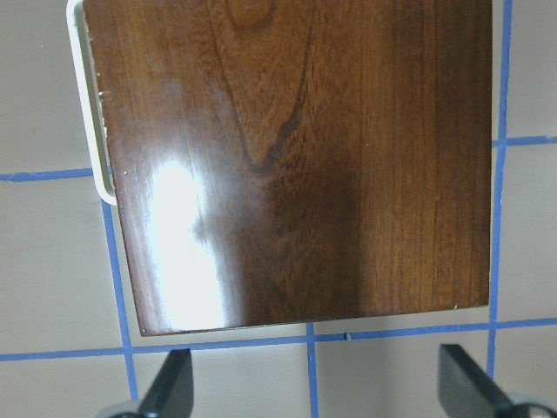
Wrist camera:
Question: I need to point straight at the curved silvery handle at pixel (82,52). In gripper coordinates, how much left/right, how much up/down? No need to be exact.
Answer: 17 centimeters to the left; 16 centimeters up

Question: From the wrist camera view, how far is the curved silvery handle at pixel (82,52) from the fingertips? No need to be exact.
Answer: 29 centimeters

